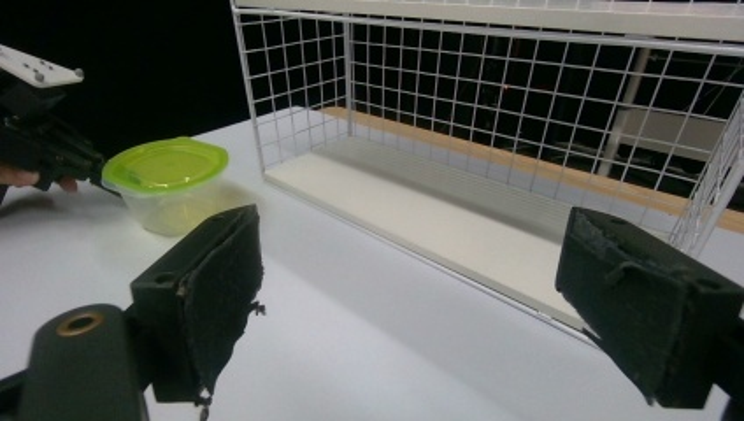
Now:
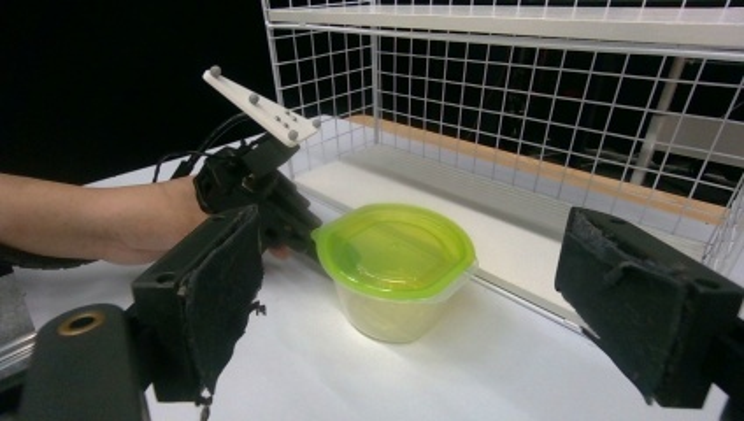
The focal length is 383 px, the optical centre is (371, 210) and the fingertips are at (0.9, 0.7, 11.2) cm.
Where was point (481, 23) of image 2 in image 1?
[455, 11]
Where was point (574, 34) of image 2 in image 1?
[547, 23]
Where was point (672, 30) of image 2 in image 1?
[643, 21]
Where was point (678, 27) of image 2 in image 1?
[648, 17]
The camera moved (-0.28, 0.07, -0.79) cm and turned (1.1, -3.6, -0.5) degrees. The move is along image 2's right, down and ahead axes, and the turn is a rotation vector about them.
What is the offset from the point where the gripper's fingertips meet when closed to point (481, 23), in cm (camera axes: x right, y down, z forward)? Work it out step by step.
In image 1: (455, 11)
Lens distortion: small
Corrected for the turn = (455, 11) rotated by (-1.1, 3.6, 0.5) degrees = (481, 18)
Parallax in y = 18 - 23 = -5 px, too small to triangulate
Estimated depth: about 23.9 cm
Right of the camera = (x - centre x) * depth / focal length = (481 - 371) * 23.9 / 383 = 6.9 cm
Down from the camera = (y - centre y) * depth / focal length = (23 - 210) * 23.9 / 383 = -11.7 cm
From the fingertips = (right, down, depth) - fingertips = (6.9, -11.7, 23.9) - (0.9, 0.7, 11.2) = (6.0, -12.4, 12.7) cm
If I closed now, would that point be between the fingertips? no
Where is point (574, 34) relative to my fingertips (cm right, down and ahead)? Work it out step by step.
In image 1: (547, 23)
Lens distortion: small
Corrected for the turn = (547, 23) rotated by (-1.1, 3.6, 0.5) degrees = (577, 28)
Parallax in y = 28 - 34 = -6 px, too small to triangulate
Estimated depth: about 20.6 cm
Right of the camera: about 11.1 cm
Down from the camera: about -9.6 cm
From the fingertips = (right, down, depth) - fingertips = (11.1, -9.6, 20.6) - (0.9, 0.7, 11.2) = (10.2, -10.3, 9.4) cm
If I closed now, would that point be between the fingertips? no
